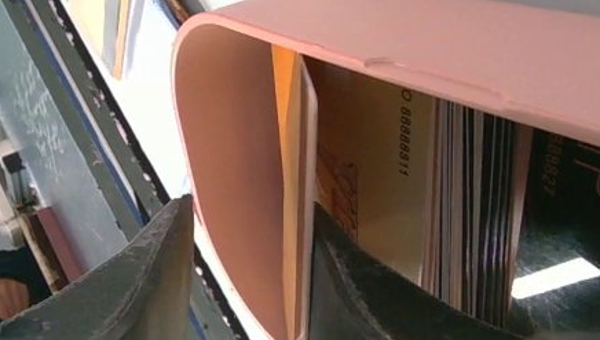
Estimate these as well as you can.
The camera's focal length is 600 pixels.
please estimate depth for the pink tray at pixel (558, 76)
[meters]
Looks like 0.081 m.

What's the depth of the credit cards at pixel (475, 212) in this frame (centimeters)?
The credit cards at pixel (475, 212) sits about 12.9 cm away.

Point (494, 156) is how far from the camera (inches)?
About 4.7 in.

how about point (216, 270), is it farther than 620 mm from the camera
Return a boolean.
False

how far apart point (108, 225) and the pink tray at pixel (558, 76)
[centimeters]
Roughly 47.2 cm.

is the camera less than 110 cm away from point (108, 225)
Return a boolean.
True

